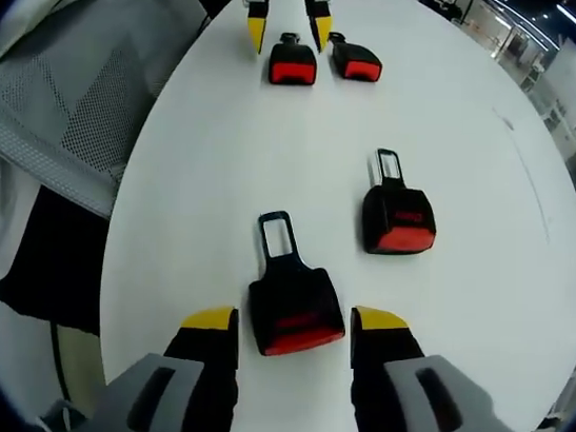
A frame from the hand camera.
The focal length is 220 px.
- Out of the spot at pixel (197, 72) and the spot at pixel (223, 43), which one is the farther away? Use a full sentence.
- Of the spot at pixel (197, 72) and the spot at pixel (223, 43), the camera is farther from the spot at pixel (223, 43).
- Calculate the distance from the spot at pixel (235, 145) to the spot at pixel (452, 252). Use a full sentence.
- The 3D distance between the spot at pixel (235, 145) and the spot at pixel (452, 252) comes to 0.227 m.
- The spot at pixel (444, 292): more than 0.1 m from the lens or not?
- Yes.
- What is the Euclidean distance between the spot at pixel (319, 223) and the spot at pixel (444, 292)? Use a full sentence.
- The spot at pixel (319, 223) and the spot at pixel (444, 292) sit about 0.132 m from each other.
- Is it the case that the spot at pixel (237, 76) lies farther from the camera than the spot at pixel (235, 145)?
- Yes.
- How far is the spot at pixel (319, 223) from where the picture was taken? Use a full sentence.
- The estimated depth of the spot at pixel (319, 223) from the camera is 0.168 m.
